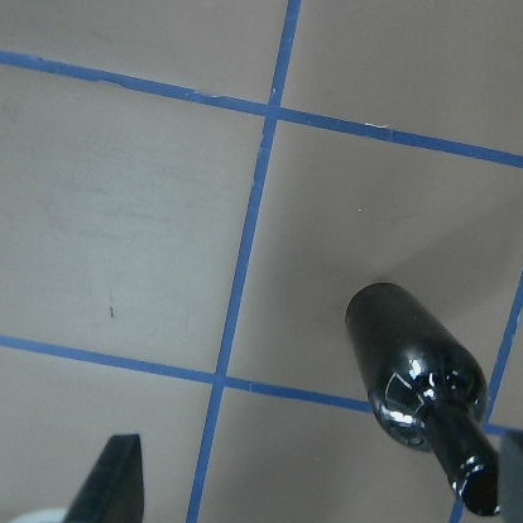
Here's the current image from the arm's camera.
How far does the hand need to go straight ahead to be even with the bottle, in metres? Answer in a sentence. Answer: Along the tool axis, the bottle sits beyond the tool tip by 0.173 m.
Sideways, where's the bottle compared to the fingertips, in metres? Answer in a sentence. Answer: Measured sideways from the fingers, the position of the bottle is 0.077 m to the right.
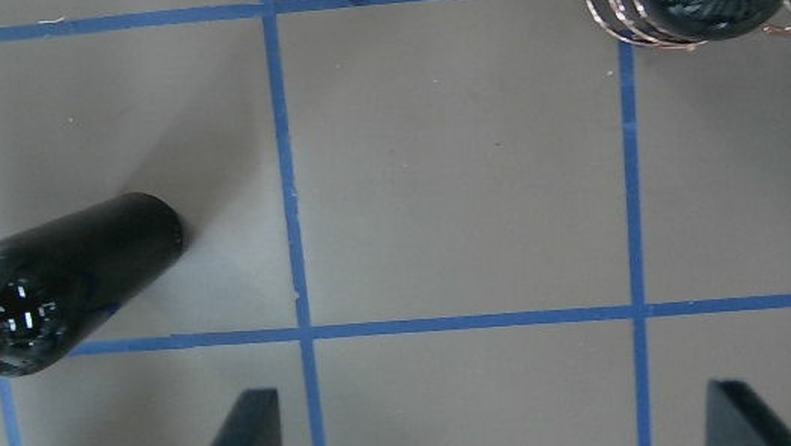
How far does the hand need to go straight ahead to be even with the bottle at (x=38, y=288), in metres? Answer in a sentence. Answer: Along the tool axis, the bottle at (x=38, y=288) sits beyond the tool tip by 0.189 m.
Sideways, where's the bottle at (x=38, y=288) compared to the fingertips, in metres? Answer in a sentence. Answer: Measured sideways from the fingers, the position of the bottle at (x=38, y=288) is 0.213 m to the left.
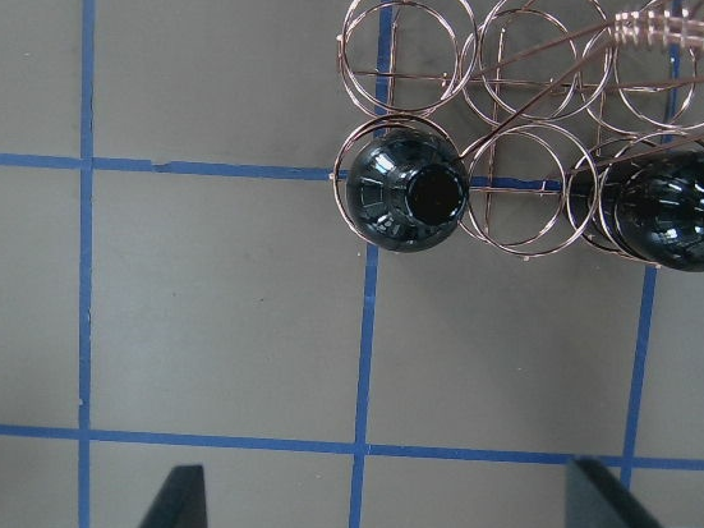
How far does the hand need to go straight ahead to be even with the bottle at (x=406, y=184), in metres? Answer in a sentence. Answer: Along the tool axis, the bottle at (x=406, y=184) sits beyond the tool tip by 0.092 m.
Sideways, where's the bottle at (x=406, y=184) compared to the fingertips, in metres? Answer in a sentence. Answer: Measured sideways from the fingers, the position of the bottle at (x=406, y=184) is 0.016 m to the right.
